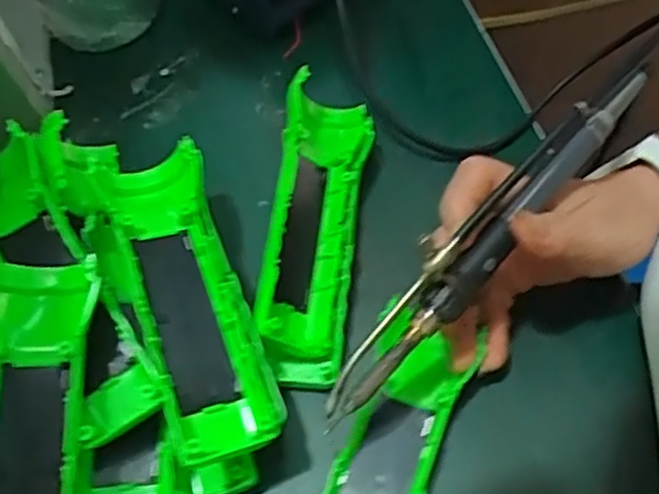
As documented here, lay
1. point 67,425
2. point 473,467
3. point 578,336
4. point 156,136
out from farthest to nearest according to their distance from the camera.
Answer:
point 156,136
point 578,336
point 473,467
point 67,425

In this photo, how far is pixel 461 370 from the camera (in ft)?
1.113

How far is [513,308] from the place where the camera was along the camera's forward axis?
367mm

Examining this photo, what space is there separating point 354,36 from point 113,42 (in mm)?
170

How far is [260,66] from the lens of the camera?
47.4 centimetres

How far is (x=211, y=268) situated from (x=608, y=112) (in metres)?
0.201

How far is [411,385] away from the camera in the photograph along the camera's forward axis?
34.7 cm

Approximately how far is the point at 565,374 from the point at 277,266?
159 millimetres

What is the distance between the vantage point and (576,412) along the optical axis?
1.148 ft

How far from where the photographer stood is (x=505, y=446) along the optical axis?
34.1 centimetres

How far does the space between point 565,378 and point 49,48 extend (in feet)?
1.352

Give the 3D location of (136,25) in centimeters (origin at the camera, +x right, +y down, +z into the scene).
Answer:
(-13.4, -15.4, 48.5)

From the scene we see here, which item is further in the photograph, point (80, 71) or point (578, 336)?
point (80, 71)

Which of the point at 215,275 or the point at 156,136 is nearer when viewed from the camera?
the point at 215,275

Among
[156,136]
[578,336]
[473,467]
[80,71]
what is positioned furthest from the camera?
[80,71]

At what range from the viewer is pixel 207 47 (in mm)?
475

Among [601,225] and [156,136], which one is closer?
[601,225]

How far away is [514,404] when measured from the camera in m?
0.350

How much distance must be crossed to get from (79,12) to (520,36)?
47.1 centimetres

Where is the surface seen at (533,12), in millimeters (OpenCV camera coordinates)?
(221, -255, 754)

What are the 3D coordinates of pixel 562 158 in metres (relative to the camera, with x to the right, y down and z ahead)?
(0.106, -0.040, 0.315)

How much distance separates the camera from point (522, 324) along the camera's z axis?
14.48 inches

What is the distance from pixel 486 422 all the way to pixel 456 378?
2.8 centimetres
